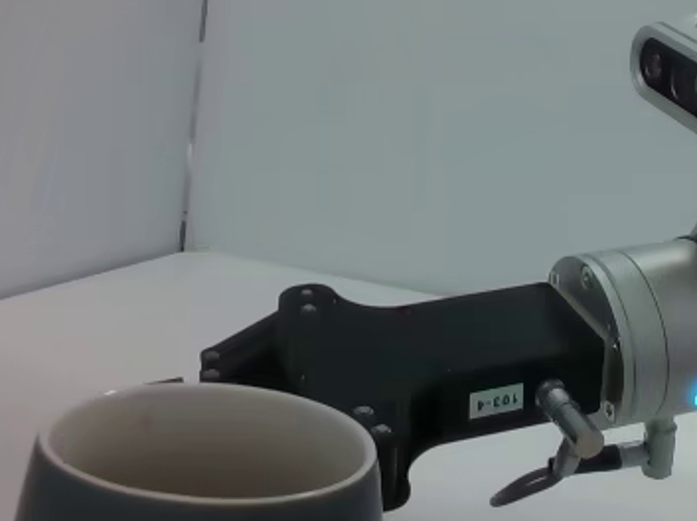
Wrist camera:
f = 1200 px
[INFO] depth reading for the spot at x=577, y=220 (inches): 35
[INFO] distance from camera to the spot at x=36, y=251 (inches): 32
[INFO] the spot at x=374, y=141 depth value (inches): 37
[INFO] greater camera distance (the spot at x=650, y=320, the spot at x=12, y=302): spot at x=12, y=302
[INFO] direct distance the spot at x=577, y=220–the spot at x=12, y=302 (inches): 16
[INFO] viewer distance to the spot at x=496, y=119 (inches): 35
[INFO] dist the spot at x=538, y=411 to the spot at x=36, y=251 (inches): 20
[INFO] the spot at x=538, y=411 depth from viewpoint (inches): 15
